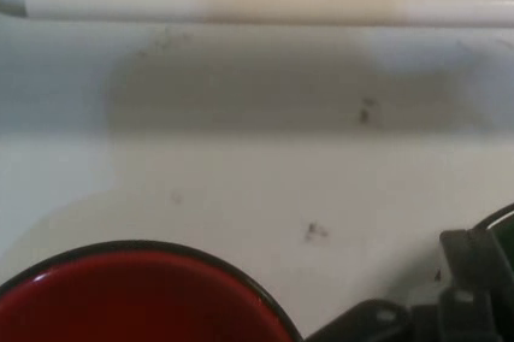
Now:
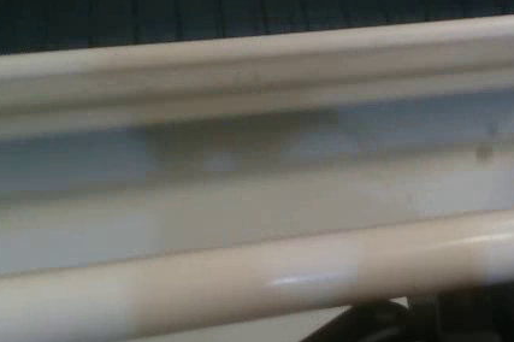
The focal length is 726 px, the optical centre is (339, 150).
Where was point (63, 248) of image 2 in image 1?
out of view
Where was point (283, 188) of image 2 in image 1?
out of view
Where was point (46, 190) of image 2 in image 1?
out of view
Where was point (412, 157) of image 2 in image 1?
out of view
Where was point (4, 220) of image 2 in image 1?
out of view
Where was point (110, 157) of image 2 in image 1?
out of view
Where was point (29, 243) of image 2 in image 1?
out of view
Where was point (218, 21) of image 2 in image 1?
out of view
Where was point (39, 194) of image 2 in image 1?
out of view
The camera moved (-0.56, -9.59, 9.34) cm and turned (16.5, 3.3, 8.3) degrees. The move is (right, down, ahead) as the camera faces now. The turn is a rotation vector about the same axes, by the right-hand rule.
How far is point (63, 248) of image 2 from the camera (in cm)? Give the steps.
Match in image 1: out of view, so can't triangulate
Estimated depth ≈ 37.3 cm
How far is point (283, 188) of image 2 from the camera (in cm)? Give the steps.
Match in image 1: out of view, so can't triangulate
Estimated depth ≈ 40.4 cm
